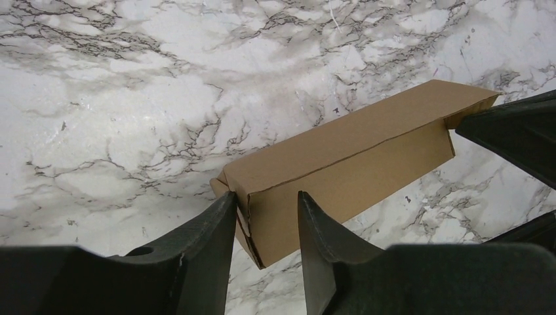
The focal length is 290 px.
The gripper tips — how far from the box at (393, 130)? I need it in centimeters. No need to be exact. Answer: 9
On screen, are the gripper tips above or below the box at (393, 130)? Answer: below
